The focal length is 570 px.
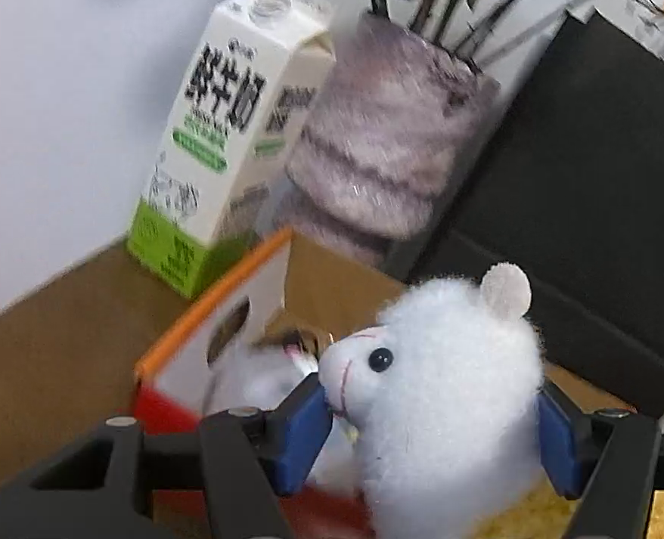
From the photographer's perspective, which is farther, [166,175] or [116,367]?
[166,175]

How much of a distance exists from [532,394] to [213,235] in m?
0.304

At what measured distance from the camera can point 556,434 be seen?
0.111m

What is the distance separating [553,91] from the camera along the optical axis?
0.375 m

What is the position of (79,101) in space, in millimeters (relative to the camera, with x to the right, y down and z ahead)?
(-308, -193, 608)

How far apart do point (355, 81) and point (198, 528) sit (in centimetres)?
31.2

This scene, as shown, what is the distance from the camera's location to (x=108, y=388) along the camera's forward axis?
1.026 ft

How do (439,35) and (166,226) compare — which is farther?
(166,226)

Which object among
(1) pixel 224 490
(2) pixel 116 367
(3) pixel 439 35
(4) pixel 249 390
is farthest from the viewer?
(3) pixel 439 35

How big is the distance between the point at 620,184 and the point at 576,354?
0.474 ft

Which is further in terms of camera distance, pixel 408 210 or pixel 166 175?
pixel 408 210

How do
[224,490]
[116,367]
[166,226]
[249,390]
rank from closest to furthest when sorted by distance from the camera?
[224,490]
[249,390]
[116,367]
[166,226]

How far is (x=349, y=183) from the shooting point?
0.414 metres

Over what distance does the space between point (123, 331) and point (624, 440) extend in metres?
0.333

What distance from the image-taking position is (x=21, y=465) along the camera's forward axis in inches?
9.47

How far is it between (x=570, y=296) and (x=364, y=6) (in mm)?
326

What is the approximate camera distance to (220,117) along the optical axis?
0.365 m

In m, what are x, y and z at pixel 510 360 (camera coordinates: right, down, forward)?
(0.042, 0.022, 0.130)

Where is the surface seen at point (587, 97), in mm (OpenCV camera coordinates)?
(185, -128, 373)

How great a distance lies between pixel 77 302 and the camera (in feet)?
1.181

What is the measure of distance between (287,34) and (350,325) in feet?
0.752

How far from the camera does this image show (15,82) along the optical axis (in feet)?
2.057

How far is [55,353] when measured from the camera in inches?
12.39
